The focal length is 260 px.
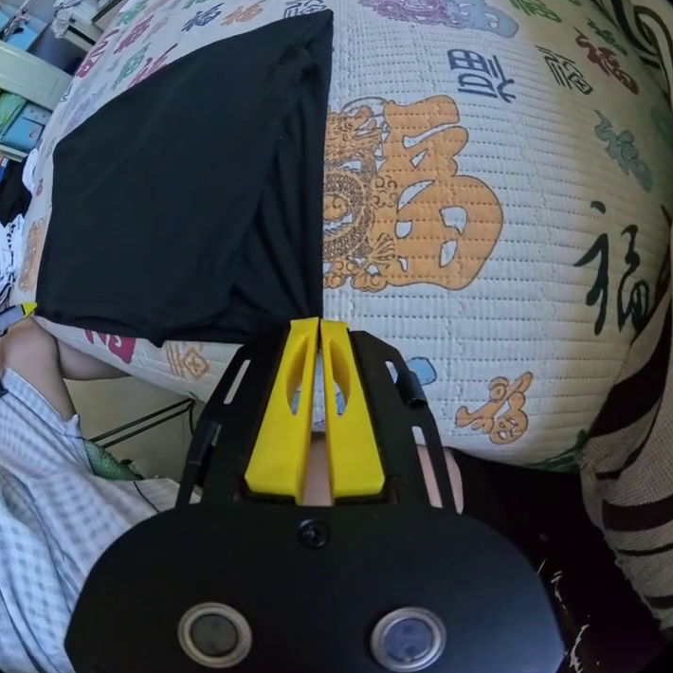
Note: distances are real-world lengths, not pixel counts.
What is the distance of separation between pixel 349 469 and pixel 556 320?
0.182m

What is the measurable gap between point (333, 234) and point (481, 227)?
0.344 ft

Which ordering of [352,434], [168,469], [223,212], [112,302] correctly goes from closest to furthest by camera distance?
1. [352,434]
2. [223,212]
3. [112,302]
4. [168,469]

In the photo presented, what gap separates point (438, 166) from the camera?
0.163m

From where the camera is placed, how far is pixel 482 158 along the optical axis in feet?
0.507

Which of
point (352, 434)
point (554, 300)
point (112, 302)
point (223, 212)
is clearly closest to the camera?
point (352, 434)

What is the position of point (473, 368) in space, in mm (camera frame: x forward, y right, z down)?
(163, 91, 21)

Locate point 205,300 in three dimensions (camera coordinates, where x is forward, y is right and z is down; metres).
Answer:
(0.192, -0.103, -0.029)

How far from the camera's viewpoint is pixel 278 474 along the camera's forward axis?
6.1 cm

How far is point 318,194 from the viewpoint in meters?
0.181

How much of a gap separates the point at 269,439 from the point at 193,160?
0.806 ft

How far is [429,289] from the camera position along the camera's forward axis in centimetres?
16.8

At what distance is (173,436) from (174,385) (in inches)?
33.95

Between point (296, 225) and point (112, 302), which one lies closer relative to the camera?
point (296, 225)

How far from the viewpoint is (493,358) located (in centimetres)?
16.1

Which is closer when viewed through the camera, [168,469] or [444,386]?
[444,386]

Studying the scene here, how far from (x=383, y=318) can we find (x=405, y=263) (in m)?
0.040

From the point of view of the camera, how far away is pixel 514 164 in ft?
0.491

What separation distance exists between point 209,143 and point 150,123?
0.102m

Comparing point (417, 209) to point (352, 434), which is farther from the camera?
point (417, 209)

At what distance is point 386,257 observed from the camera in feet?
0.570

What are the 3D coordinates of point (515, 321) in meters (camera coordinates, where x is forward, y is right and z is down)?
(0.158, 0.121, -0.009)

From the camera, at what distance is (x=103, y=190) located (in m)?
0.204
